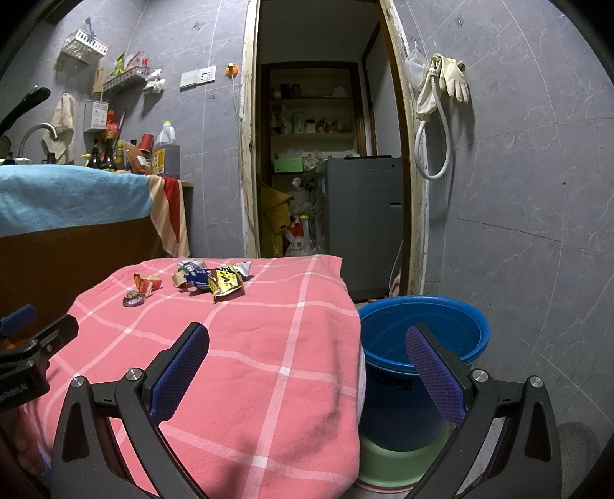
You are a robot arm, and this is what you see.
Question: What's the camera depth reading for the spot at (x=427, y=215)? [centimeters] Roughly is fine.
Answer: 89 centimetres

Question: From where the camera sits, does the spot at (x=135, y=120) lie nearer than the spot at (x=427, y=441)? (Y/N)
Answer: N

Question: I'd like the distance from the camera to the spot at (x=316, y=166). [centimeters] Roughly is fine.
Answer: 196 centimetres

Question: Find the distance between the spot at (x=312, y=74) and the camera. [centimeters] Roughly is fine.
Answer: 184 centimetres

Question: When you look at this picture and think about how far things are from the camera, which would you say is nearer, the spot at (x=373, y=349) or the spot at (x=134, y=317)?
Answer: the spot at (x=134, y=317)

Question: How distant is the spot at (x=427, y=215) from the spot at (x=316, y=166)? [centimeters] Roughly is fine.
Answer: 130 centimetres

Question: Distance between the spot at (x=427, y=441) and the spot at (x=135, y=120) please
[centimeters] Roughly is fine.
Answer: 154 centimetres

